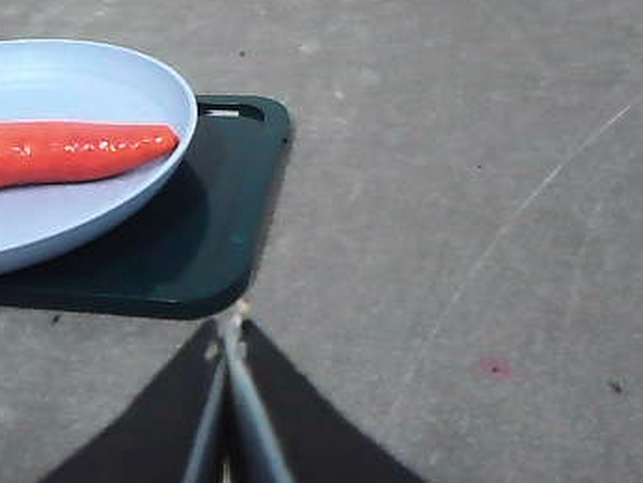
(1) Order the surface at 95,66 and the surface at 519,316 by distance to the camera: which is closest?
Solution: the surface at 519,316
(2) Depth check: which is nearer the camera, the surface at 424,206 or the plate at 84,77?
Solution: the surface at 424,206
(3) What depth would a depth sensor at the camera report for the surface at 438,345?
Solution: around 30.5 centimetres
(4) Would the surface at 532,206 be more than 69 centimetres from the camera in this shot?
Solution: no
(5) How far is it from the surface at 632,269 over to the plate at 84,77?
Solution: around 27.5 centimetres
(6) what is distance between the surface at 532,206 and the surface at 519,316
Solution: around 7.1 centimetres
